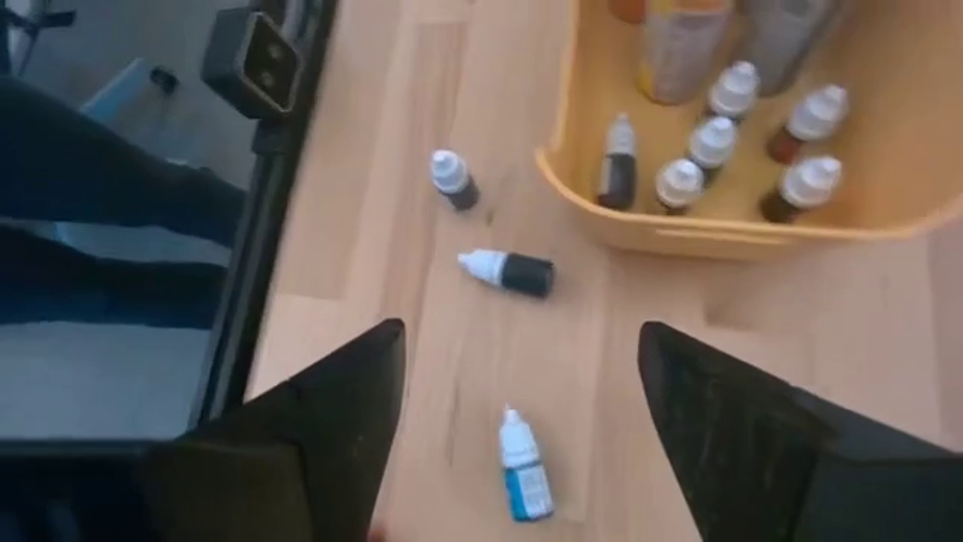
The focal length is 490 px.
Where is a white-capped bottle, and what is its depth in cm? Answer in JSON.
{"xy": [527, 481], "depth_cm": 21.6}
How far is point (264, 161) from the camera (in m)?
0.30
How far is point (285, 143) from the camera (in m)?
0.30
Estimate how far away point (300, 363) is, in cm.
26.9
